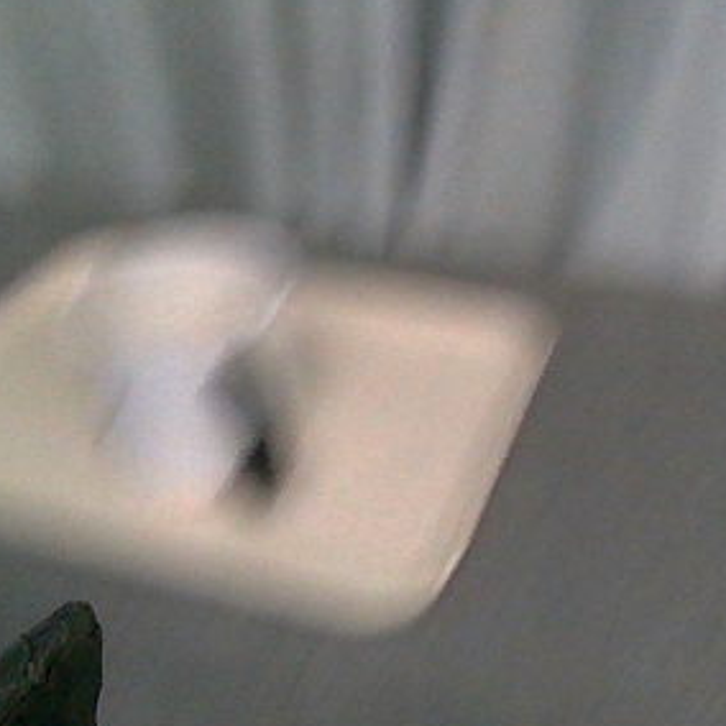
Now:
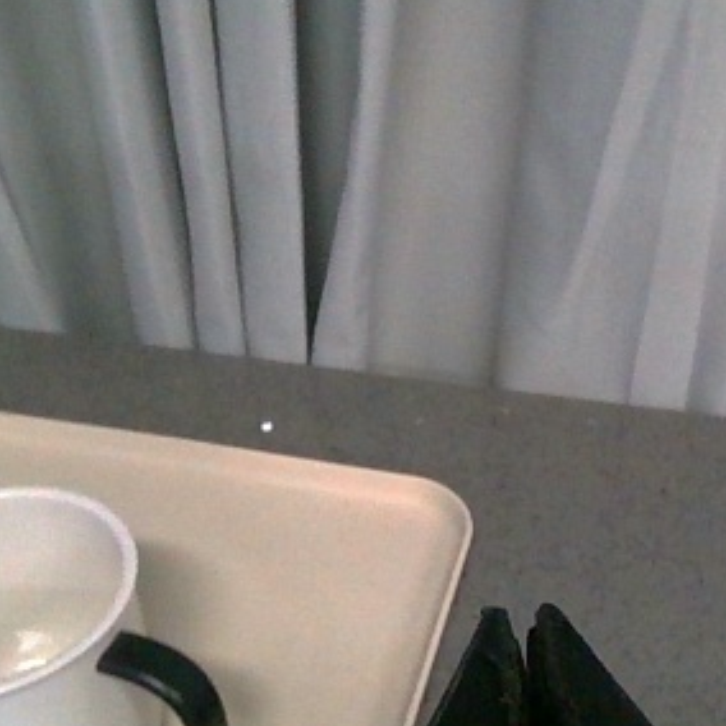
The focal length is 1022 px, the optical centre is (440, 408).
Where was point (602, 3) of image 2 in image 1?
out of view
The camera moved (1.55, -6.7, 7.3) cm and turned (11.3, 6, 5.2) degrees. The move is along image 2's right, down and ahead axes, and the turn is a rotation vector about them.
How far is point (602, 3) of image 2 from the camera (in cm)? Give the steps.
In image 1: out of view, so can't triangulate
Estimated depth ≈ 43.2 cm
